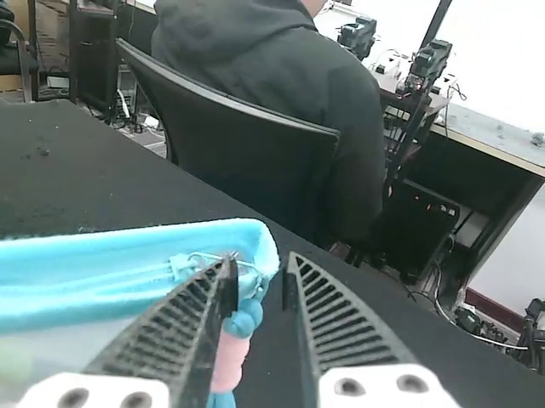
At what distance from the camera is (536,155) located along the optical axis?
1.138 meters

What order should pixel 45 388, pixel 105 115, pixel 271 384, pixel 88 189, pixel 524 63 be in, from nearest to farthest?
pixel 45 388 → pixel 271 384 → pixel 88 189 → pixel 524 63 → pixel 105 115

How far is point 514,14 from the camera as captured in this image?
1266mm

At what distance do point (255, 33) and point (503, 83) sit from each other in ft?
3.807

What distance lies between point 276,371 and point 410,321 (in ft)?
0.576

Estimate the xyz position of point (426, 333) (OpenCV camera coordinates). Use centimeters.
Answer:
(17.1, 14.4, 41.7)

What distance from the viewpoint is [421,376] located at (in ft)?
0.259

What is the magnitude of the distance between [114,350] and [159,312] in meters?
0.015

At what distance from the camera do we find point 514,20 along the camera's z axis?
127.1 cm

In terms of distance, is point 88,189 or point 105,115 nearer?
point 88,189

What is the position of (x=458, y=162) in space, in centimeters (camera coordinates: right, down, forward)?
(64.7, -12.5, 131.2)

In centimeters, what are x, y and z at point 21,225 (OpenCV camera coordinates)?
(-25.3, 2.7, 39.9)

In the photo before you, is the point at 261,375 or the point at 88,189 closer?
the point at 261,375

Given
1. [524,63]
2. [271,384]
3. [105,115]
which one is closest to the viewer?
[271,384]

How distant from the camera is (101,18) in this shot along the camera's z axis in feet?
5.852

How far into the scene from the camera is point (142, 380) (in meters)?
0.078

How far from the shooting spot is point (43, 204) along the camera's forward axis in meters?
0.434

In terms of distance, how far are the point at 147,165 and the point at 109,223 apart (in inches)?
5.36

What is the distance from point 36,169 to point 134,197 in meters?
0.125

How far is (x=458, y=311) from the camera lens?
56.08 inches

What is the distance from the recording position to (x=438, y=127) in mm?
1194

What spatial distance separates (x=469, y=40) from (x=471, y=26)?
0.044 metres

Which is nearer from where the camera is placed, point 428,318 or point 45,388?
point 45,388
